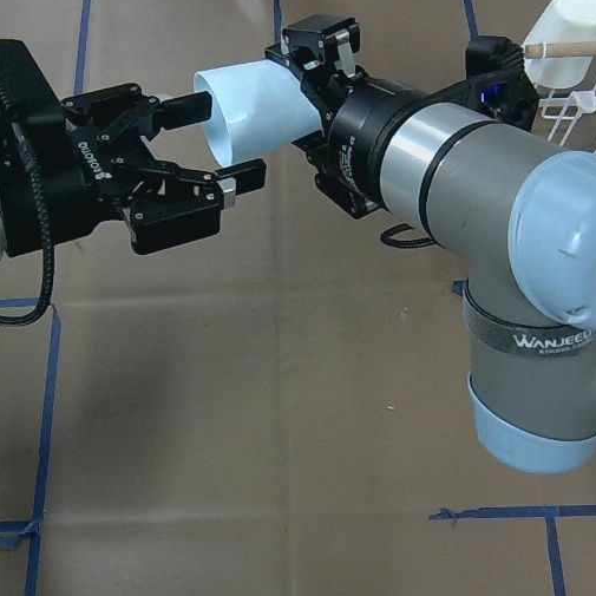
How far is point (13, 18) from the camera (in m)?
1.072
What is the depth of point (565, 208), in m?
0.378
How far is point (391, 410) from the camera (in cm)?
82.7
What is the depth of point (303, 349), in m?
0.856
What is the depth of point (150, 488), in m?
0.802
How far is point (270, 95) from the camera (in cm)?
58.8
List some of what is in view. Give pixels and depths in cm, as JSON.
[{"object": "cream white ikea cup", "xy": [576, 13], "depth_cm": 81.6}]
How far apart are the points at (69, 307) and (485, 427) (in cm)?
53.6
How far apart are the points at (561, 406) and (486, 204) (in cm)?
12.4
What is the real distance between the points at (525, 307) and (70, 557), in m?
0.538
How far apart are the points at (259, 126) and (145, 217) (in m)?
0.132
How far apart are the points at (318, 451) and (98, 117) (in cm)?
39.6
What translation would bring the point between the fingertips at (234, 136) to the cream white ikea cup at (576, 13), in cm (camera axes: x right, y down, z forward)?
33.0, -16.9, 23.3
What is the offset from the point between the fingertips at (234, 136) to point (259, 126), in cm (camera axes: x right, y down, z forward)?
1.7, -0.8, 0.7
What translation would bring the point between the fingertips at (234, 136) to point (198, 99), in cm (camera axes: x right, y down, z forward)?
-2.7, -3.1, 2.0
